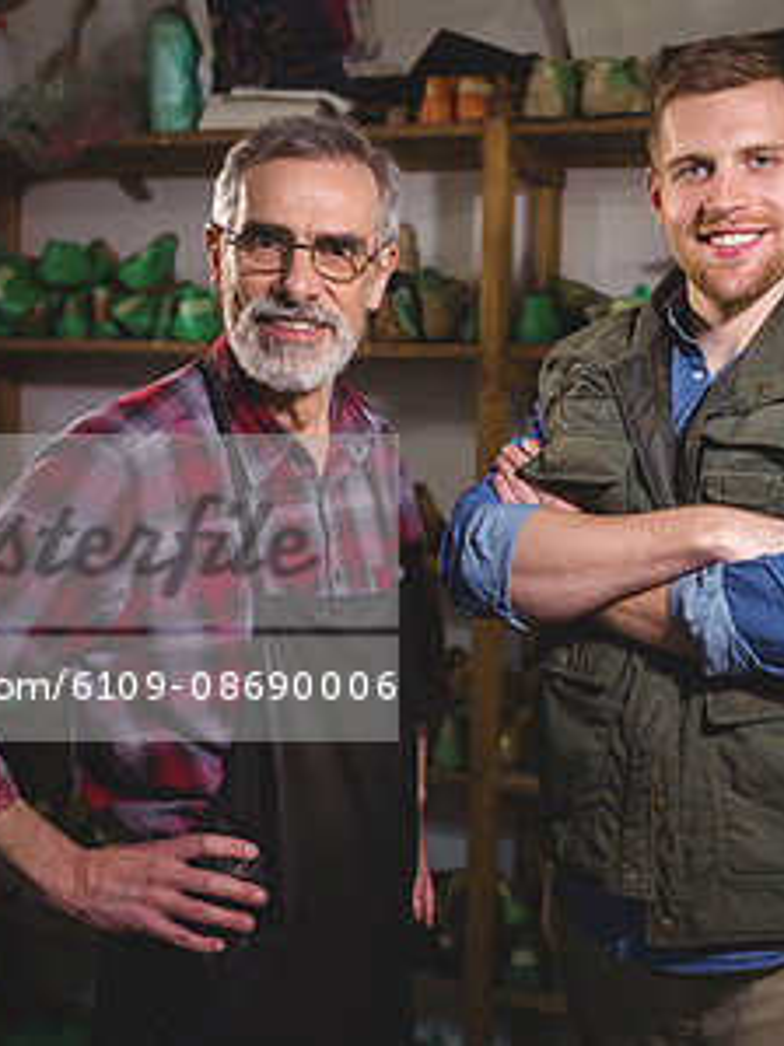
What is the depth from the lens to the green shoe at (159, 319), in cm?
310.0
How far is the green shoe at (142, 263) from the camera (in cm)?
315.0
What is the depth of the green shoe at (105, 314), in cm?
315.2
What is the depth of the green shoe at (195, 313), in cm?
304.9
